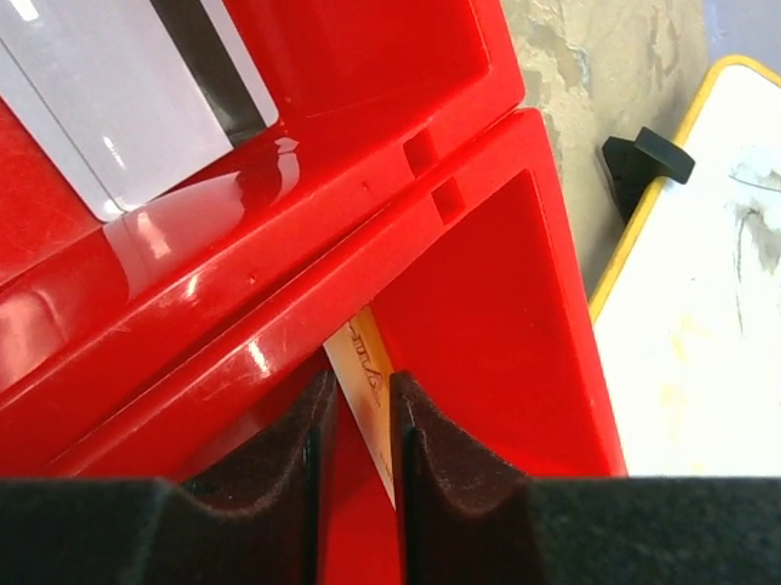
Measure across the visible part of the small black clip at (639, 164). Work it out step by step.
Actual size ≈ 3.4 cm
Opposite edges: (610, 184), (672, 143)
Apparent size = √((672 - 610)² + (184 - 143)²) = 74 px
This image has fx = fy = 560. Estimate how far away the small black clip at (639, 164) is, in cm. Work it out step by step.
Depth = focal length · actual size / apparent size = 560 · 3.4 / 74 = 25.7 cm
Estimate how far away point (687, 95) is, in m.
0.329
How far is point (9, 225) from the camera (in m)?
0.123
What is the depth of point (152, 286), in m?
0.076
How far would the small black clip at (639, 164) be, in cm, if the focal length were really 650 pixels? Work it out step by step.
Depth = focal length · actual size / apparent size = 650 · 3.4 / 74 = 29.9 cm
